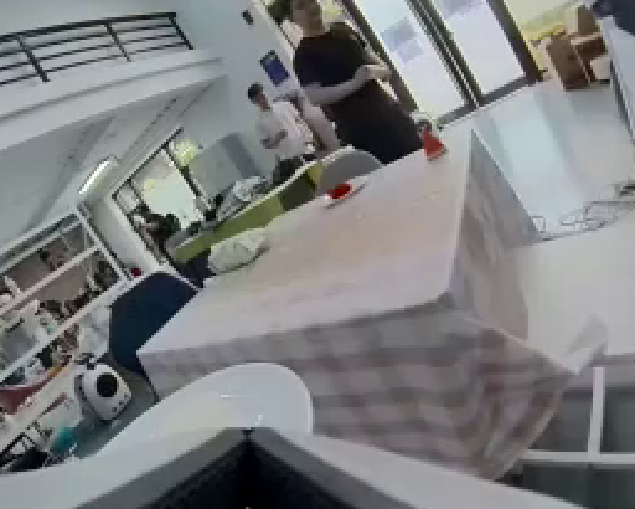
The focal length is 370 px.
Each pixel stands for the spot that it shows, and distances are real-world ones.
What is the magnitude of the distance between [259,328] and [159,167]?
18.977ft

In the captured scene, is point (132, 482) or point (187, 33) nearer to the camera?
point (132, 482)

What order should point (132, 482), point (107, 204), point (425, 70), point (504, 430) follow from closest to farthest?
1. point (132, 482)
2. point (504, 430)
3. point (425, 70)
4. point (107, 204)

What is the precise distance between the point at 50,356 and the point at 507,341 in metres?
3.574

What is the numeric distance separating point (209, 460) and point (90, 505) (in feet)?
0.102

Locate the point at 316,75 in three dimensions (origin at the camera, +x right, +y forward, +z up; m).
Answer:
(0.014, 1.836, 0.924)

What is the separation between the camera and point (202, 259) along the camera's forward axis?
2707mm

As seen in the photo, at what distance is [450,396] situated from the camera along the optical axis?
431 millimetres

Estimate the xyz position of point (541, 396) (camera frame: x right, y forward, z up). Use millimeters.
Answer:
(346, 531, -214)

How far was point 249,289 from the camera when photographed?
739mm

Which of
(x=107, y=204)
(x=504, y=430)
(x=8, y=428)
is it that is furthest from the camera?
(x=107, y=204)

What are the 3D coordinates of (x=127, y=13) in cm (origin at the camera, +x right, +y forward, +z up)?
(-254.6, 421.2, 339.9)

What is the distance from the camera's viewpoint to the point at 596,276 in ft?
2.194

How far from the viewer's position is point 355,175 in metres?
1.450

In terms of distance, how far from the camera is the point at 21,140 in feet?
8.582

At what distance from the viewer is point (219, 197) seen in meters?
2.571

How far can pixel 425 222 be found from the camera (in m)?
0.563

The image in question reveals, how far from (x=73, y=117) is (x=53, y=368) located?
2455 millimetres

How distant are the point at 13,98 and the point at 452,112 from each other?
4.966 m

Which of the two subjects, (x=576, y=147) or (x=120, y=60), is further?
(x=120, y=60)

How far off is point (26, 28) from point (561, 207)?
513.7 cm

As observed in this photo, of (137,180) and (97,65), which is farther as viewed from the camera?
(137,180)

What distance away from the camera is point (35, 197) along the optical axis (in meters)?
4.136
